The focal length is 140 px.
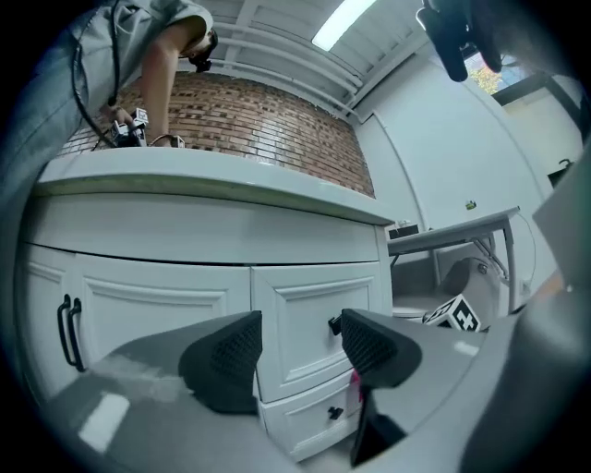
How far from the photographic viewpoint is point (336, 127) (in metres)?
1.319

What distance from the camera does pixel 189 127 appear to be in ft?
1.990

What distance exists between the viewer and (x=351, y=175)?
3.853ft

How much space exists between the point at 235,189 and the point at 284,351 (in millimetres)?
240

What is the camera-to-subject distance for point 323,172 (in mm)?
1010

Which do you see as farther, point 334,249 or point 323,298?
point 334,249

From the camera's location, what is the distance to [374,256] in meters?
0.306

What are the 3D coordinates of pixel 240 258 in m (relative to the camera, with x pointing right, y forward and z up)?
(-0.079, 0.179, -0.027)

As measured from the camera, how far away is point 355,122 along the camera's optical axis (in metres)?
1.516

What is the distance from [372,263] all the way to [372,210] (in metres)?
0.120

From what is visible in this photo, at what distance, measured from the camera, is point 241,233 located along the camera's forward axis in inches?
7.36

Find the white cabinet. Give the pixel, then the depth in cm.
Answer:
(295, 314), 19.7 cm

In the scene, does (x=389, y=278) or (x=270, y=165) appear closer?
(x=270, y=165)

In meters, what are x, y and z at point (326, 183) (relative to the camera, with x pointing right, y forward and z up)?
(0.048, 0.232, 0.097)

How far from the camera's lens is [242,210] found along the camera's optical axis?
0.638ft

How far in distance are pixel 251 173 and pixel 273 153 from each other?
0.829 metres

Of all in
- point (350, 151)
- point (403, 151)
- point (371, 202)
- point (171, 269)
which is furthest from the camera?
point (350, 151)

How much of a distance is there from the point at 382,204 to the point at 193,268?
1.298ft
